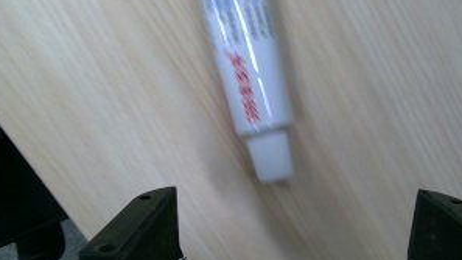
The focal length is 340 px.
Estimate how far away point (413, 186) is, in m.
0.14
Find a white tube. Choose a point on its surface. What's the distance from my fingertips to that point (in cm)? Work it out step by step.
Where the fingertips would meet: at (287, 201), depth ≈ 11.2 cm
White tube: at (240, 17), depth ≈ 11.3 cm
Ahead = object depth - fingertip depth = 11.3 - 11.2 = 0.1 cm
Right of the fingertips ≈ -1.6 cm
Down from the fingertips ≈ -6.1 cm
Distance = √(ahead² + right² + down²) = √(0.1² + (-1.6)² + (-6.1)²) = 6.3 cm
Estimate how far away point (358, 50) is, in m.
0.13
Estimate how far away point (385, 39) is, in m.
0.13
